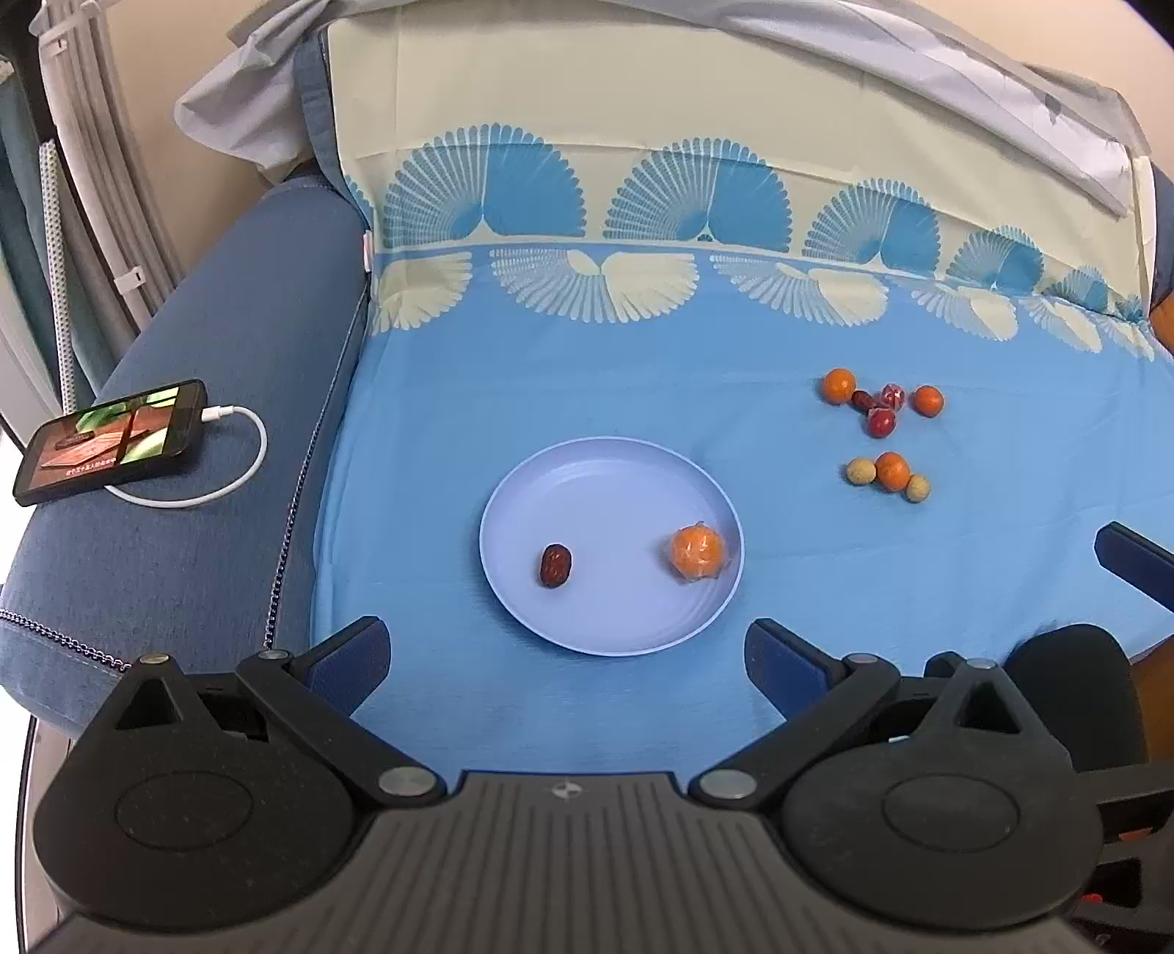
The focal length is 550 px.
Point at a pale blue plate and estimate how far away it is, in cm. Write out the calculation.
Pixel: (608, 478)
Endpoints: (479, 547), (743, 547)
Apparent span = 743 - 479 = 264 px
Real span ≈ 20.2 cm
Distance = focal length * real span / apparent span = 550 * 20.2 / 264 = 42.1 cm
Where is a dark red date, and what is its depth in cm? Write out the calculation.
Pixel: (555, 565)
Endpoints: (551, 588), (559, 544)
Apparent span = sqrt((559 - 551)^2 + (588 - 544)^2) = 45 px
Real span ≈ 3.3 cm
Distance = focal length * real span / apparent span = 550 * 3.3 / 45 = 40.3 cm
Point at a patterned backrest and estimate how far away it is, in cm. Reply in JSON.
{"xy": [660, 205], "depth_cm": 66.6}
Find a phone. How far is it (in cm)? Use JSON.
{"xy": [110, 439], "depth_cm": 26.7}
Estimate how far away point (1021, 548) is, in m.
0.415
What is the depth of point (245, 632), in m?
0.297
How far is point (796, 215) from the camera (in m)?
0.679
